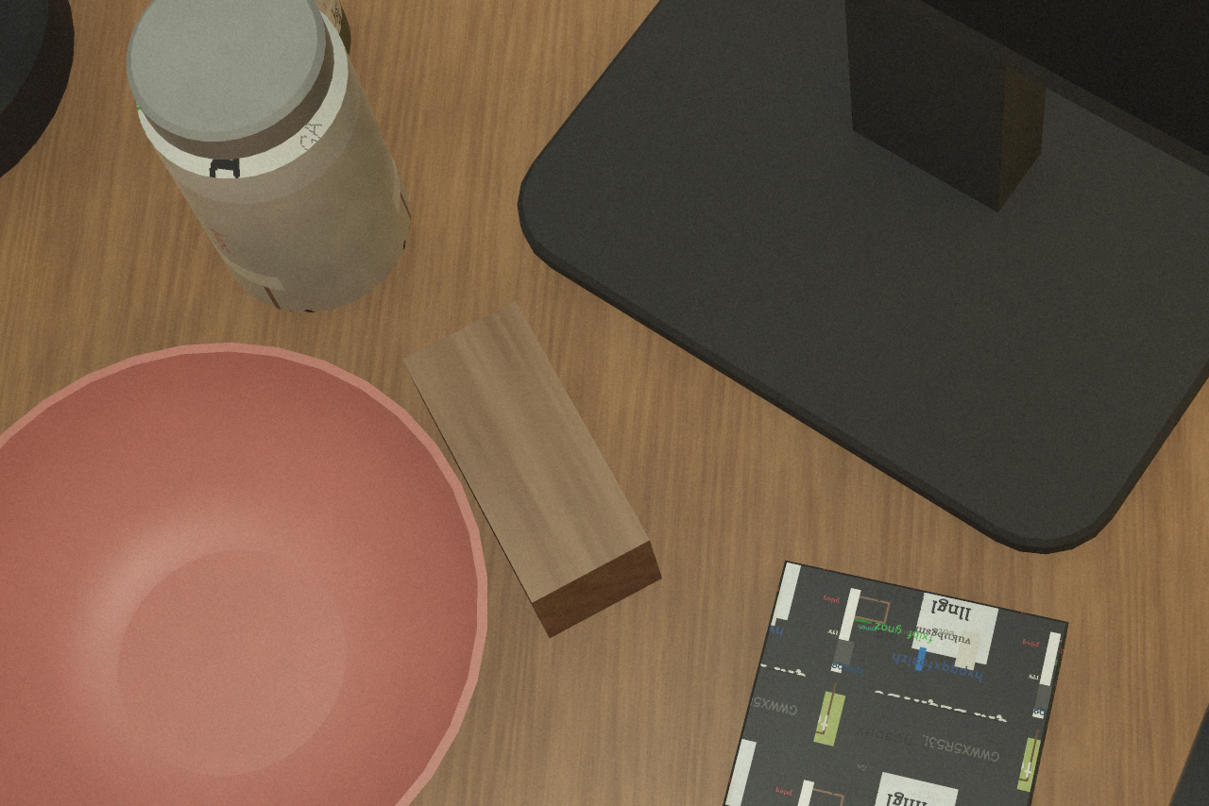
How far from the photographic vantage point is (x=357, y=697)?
0.758 m

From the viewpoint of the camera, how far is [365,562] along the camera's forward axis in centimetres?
77.2

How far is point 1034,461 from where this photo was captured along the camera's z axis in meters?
0.755

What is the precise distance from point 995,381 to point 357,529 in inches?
7.96

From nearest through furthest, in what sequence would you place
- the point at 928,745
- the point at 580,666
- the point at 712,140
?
the point at 928,745 → the point at 580,666 → the point at 712,140

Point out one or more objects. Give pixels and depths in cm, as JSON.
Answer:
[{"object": "jar", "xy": [271, 145], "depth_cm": 71.3}, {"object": "bowl", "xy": [230, 589], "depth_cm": 77.7}]

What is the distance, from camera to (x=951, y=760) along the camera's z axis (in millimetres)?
707

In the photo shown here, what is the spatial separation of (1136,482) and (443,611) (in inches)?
8.41

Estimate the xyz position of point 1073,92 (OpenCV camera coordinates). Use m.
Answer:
(0.126, -0.083, 0.668)

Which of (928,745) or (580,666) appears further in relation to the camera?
(580,666)

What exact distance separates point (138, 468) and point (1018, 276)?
28.2 centimetres

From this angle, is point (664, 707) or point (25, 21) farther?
point (25, 21)

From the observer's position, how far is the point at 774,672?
72.3cm

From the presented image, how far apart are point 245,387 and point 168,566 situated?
0.064 metres

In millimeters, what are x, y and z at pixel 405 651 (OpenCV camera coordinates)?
(-60, 76, 755)

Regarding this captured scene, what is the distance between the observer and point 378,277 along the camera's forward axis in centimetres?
80.6

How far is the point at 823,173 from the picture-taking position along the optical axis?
80.0 cm

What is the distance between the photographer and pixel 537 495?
74.2 centimetres
